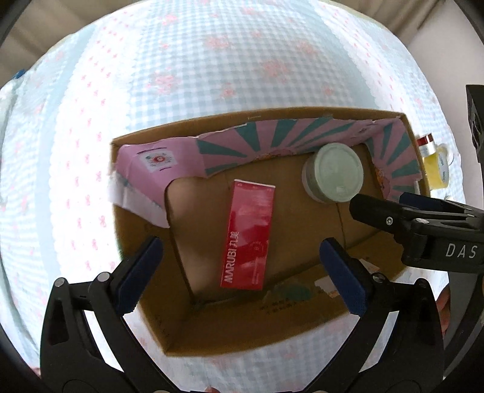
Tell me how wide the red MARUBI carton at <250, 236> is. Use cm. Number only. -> 3.7
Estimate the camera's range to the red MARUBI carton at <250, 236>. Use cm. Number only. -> 15.6
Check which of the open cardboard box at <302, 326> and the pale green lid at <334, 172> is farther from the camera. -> pale green lid
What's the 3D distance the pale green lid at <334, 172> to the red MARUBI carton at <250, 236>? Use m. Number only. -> 0.107
